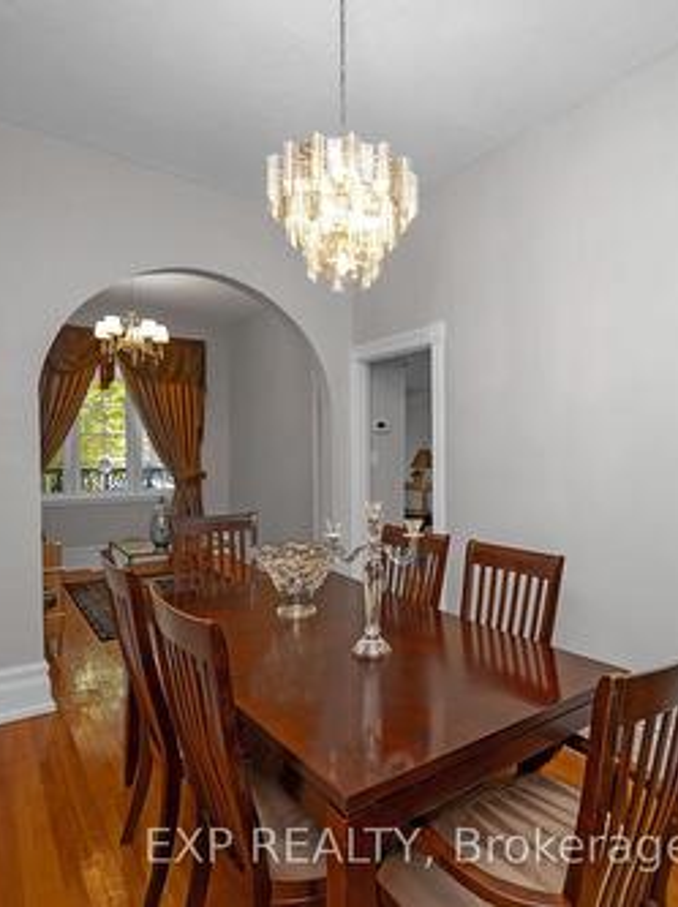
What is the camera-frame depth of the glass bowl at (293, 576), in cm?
198.4
